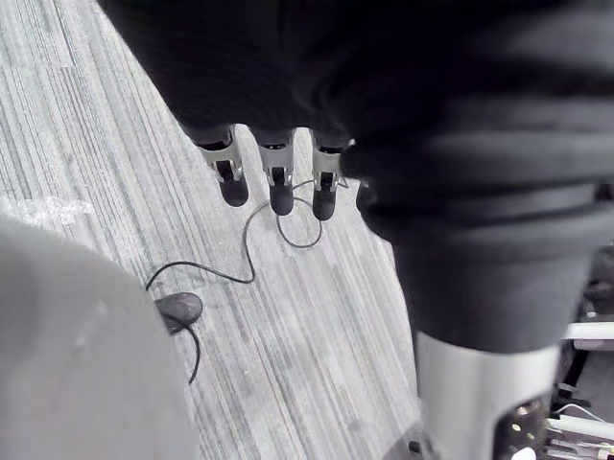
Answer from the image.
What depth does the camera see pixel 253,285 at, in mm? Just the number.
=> 669
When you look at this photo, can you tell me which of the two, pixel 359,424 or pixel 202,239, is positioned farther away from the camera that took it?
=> pixel 359,424
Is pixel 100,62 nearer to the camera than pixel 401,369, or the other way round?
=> pixel 100,62
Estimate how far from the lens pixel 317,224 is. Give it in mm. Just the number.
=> 800
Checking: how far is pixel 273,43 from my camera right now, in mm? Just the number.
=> 65
